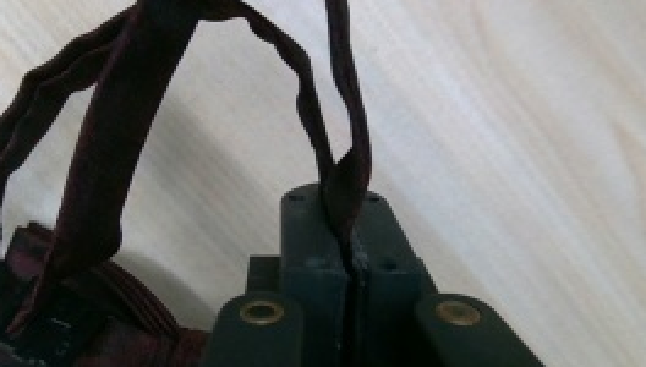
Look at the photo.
Operator: Not the pixel distance, the real one: how far is the surface at [598, 13] from the surface at [324, 307]?
Robot: 0.153 m
Operator: I need to know: is the surface at [598, 13] over 0.1 m from the camera?
Robot: Yes
Operator: Is the surface at [424, 314] or the surface at [453, 45] the nearer one?
Robot: The surface at [424, 314]
Operator: What is the depth value of the surface at [182, 250]?
Robot: 0.146 m
Operator: The surface at [94, 294] — depth?
Robot: 0.125 m
Operator: I'd like to know which is nearer the camera: the surface at [324, 307] or the surface at [576, 86].
Robot: The surface at [324, 307]
Operator: Length of the straight line joining the surface at [576, 86] and the surface at [94, 294]?
Robot: 0.158 m
